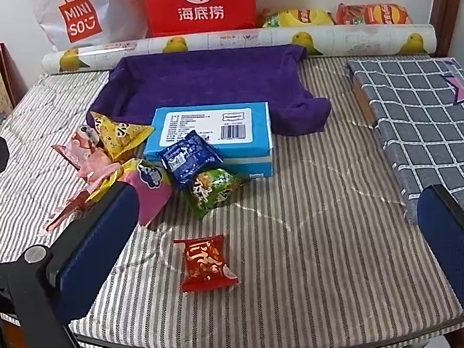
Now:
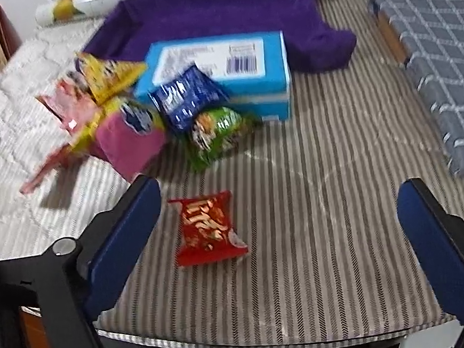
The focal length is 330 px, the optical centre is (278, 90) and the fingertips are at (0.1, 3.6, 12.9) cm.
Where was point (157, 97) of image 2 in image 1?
[164, 158]
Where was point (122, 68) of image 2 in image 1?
[133, 129]
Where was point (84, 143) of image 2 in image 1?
[103, 193]
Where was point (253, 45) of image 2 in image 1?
[243, 114]
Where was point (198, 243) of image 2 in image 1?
[199, 275]
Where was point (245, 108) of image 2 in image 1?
[236, 168]
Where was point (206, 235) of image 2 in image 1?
[205, 268]
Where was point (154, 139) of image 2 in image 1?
[163, 192]
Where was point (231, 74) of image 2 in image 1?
[224, 139]
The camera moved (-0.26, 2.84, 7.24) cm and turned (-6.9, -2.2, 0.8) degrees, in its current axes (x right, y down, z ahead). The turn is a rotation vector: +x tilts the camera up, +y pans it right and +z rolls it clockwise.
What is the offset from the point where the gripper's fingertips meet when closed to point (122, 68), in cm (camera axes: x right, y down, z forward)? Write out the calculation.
Match in image 1: (133, 129)
Lens distortion: large, but it mostly cancels out here
With the camera's turn undone = (133, 129) rotated by (6.9, 2.2, -0.8) degrees = (149, 91)
Parallax in x = 149 - 122 = 27 px
Pixels from centre = 149 - 278 = -129 px
Depth = (focal length * move right - pixels from centre * move ahead) / parallax = (330 * (-0.26) - (-129) * 7.24) / 27 = (-85.8 - (-933.96)) / 27 = 848.16 / 27 = 31.4 cm
Right of the camera ≈ -16.2 cm
Down from the camera ≈ -2.4 cm
From the fingertips = (right, down, depth) - fingertips = (-16.2, -2.4, 31.4) - (0.1, 3.6, 12.9) = (-16.3, -6.0, 18.5) cm
Between the fingers? no
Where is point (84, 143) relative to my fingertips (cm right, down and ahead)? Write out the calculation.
Match in image 1: (103, 193)
Lens distortion: large, but it mostly cancels out here
With the camera's turn undone = (103, 193) rotated by (6.9, 2.2, -0.8) degrees = (125, 151)
Parallax in x = 125 - 84 = 41 px
Pixels from centre = 125 - 278 = -153 px
Depth = (focal length * move right - pixels from centre * move ahead) / parallax = (330 * (-0.26) - (-153) * 7.24) / 41 = (-85.8 - (-1107.72)) / 41 = 1021.92 / 41 = 24.9 cm
Right of the camera ≈ -17.0 cm
Down from the camera ≈ 4.6 cm
From the fingertips = (right, down, depth) - fingertips = (-17.0, 4.6, 24.9) - (0.1, 3.6, 12.9) = (-17.1, 1.0, 12.0) cm
Between the fingers? no
